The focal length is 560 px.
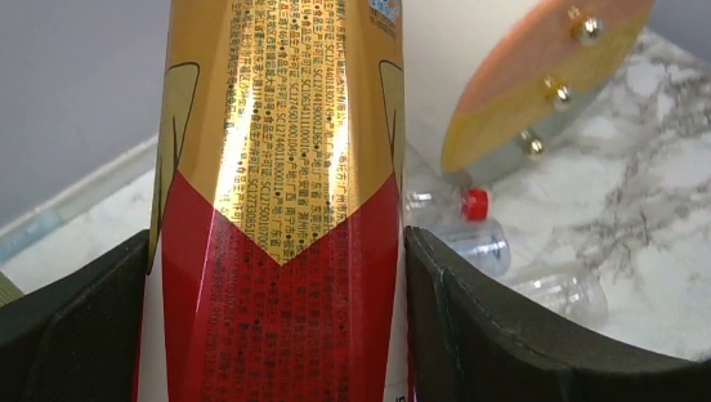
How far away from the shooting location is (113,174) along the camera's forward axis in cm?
60.7

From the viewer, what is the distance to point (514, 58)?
0.41 metres

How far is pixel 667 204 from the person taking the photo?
1.959 ft

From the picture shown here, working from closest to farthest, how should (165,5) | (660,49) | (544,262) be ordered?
(165,5), (544,262), (660,49)

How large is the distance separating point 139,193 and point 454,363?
560 millimetres

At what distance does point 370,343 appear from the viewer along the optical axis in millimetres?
113

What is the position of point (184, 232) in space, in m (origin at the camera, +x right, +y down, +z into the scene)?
(-0.035, 0.006, 0.113)

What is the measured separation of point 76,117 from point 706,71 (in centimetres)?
71.5

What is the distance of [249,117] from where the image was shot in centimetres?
11.6

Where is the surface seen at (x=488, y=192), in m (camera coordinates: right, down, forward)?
(0.139, -0.010, 0.602)

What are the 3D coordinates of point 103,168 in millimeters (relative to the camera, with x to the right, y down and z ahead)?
(-284, -37, 606)

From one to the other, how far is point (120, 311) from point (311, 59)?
66 mm

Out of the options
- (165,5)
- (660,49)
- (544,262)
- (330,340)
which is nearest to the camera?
(330,340)

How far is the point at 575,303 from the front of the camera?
54.4cm

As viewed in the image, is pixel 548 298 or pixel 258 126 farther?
pixel 548 298

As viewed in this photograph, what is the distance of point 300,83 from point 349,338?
5.4cm

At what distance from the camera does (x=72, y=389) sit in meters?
0.09

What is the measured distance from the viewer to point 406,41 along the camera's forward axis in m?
0.45

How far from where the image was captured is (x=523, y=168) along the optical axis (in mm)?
616

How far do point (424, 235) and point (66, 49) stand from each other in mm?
460

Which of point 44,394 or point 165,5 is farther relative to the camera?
point 165,5

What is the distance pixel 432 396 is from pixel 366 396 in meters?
0.01
